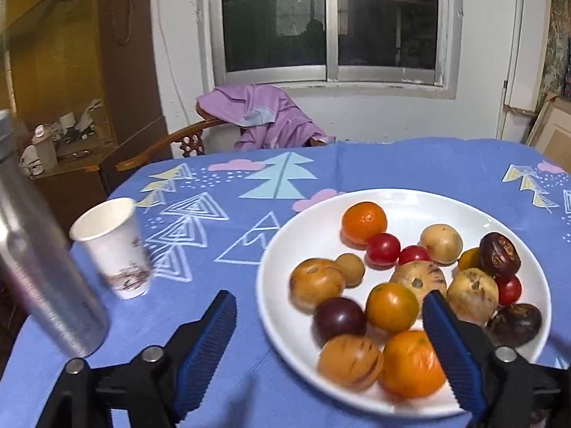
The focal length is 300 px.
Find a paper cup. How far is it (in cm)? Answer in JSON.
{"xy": [116, 252], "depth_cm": 21.4}
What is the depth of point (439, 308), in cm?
9.7
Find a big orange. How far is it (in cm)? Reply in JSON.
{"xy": [411, 374], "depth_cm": 15.1}
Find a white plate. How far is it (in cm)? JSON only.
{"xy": [310, 235], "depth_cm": 29.7}
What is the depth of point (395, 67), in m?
1.263
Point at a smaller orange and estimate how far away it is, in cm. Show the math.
Location: (363, 220)
Opposite edges: (343, 235), (382, 209)
Size in the image = sqrt((382 - 343)^2 + (235 - 209)^2) = 47 px
Actual size ≈ 4.6 cm
Distance = focal length * actual size / size in the image = 300 * 4.6 / 47 = 29.4 cm
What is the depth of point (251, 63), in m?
1.246
